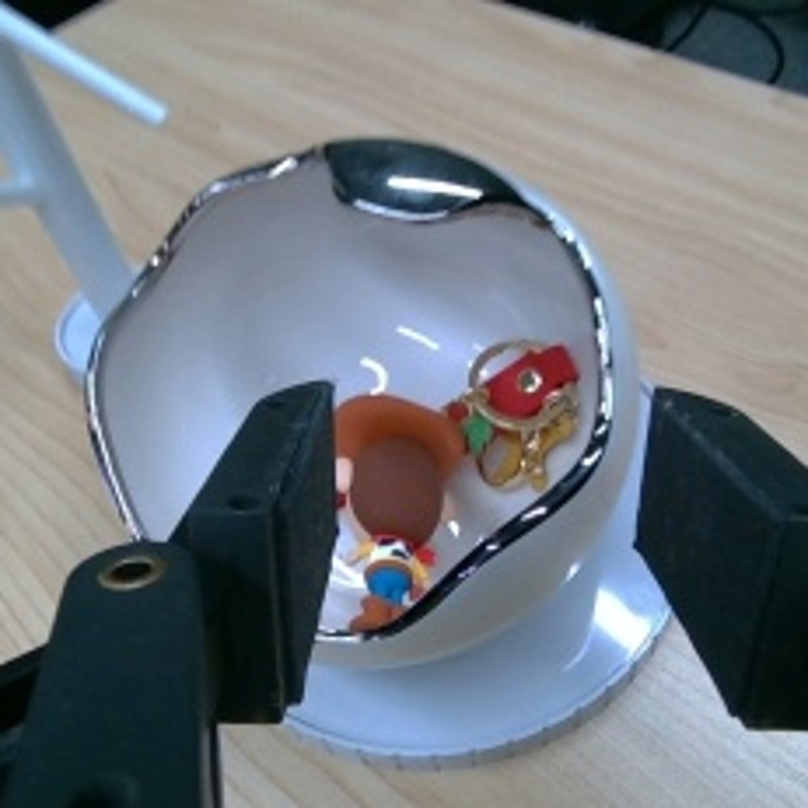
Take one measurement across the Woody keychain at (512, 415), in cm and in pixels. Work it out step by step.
True span ≈ 4.4 cm
Edges: (502, 486), (523, 340)
Span in pixels = √((523 - 502)² + (486 - 340)²) = 148 px
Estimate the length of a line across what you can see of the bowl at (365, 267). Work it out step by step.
True span ≈ 13.6 cm
Edges: (161, 241), (590, 544)
Span in pixels = √((590 - 161)² + (544 - 241)²) = 525 px
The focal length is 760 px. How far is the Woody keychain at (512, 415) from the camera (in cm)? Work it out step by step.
Depth = focal length × true span / span in pixels = 760 × 4.4 / 148 = 22.6 cm
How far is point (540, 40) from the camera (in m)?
0.42
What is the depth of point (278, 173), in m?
0.20
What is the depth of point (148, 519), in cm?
18.5
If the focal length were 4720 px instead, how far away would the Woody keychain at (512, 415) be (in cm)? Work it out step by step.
Depth = focal length × true span / span in pixels = 4720 × 4.4 / 148 = 140.3 cm
